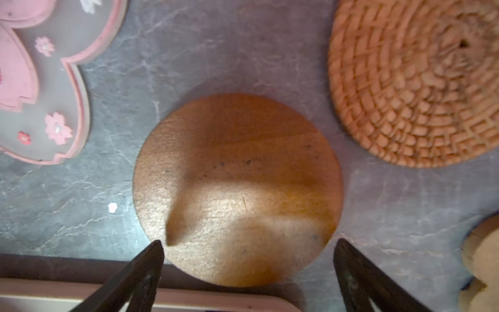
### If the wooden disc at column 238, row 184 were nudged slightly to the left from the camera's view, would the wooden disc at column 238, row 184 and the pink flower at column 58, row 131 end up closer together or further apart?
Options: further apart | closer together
closer together

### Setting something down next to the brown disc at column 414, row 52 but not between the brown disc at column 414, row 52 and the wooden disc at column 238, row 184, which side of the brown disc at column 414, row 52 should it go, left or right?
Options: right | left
right

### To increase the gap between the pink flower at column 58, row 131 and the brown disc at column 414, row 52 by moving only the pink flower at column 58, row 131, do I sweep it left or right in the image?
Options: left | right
left

